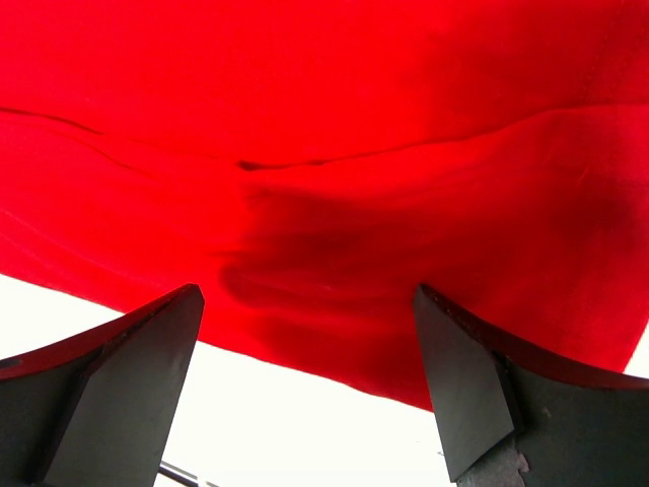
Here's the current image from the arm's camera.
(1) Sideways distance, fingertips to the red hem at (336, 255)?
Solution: 11 millimetres right
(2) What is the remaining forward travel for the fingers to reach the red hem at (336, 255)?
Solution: 13 millimetres
